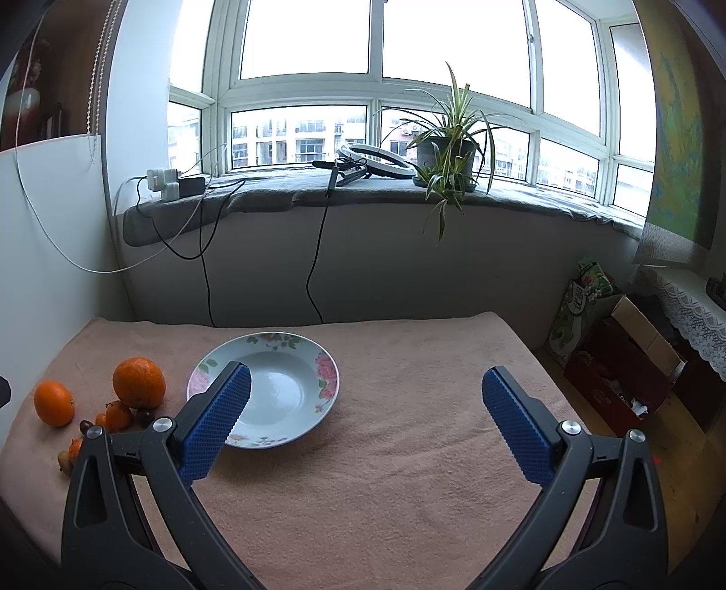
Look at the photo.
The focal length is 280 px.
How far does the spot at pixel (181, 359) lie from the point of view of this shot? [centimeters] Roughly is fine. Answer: The spot at pixel (181, 359) sits about 34 centimeters away.
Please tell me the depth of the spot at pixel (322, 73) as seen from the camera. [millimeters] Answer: The depth is 927 millimeters.
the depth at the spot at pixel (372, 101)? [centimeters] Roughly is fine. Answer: Around 103 centimeters.
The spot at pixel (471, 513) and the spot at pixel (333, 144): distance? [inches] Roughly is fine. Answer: The distance is about 53 inches.
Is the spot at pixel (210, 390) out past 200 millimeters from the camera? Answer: no
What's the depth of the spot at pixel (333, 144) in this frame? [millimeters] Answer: That's 1161 millimeters.
